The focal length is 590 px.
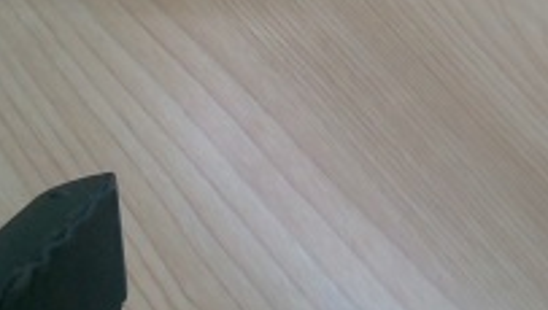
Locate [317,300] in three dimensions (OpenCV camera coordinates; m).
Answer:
(0.012, 0.041, 0.165)

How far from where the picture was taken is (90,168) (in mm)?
187

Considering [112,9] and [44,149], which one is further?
[112,9]

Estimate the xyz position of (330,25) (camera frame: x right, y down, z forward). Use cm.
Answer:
(2.1, -4.7, 21.5)

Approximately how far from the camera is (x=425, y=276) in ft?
0.550

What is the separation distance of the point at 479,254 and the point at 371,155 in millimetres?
45

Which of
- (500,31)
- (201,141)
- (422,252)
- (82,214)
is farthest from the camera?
(500,31)

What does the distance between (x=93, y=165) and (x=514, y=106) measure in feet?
0.461

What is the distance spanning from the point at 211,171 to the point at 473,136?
0.086 m

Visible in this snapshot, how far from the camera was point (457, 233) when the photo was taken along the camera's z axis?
0.571 ft

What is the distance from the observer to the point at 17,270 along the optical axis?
6.9 cm

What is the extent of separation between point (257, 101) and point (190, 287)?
6.6 centimetres

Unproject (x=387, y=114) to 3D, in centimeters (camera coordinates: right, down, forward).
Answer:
(3.8, -1.3, 19.5)

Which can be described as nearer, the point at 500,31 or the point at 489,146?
the point at 489,146

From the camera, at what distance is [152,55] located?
0.687ft

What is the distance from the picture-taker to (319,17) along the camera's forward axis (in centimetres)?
21.7

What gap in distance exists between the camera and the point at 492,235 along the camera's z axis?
17.4 centimetres

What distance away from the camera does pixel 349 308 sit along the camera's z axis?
6.44 inches

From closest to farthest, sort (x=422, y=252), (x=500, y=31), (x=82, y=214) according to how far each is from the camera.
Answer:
(x=82, y=214)
(x=422, y=252)
(x=500, y=31)

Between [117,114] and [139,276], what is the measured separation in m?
0.057

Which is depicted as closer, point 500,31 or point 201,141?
point 201,141

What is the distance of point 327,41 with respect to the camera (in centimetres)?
21.1

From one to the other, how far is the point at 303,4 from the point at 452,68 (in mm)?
60
